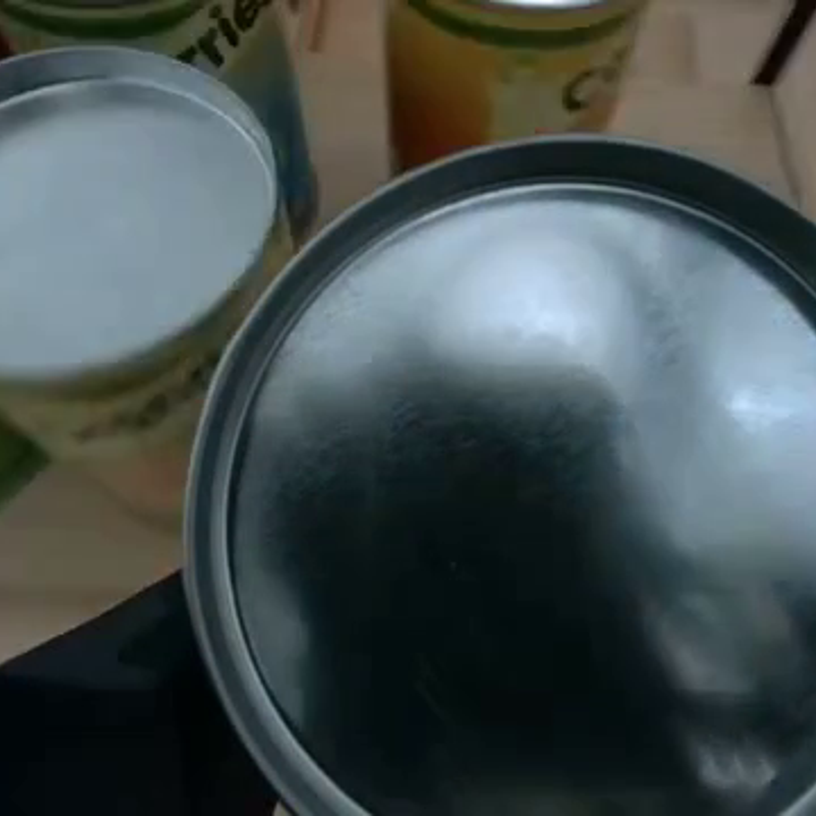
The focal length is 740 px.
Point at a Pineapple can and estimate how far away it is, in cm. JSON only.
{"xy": [504, 66], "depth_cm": 16.5}
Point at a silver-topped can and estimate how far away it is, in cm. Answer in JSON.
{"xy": [64, 236], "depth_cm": 12.3}
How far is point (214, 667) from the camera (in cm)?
6.2
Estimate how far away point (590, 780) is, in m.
0.068
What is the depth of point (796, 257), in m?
0.075
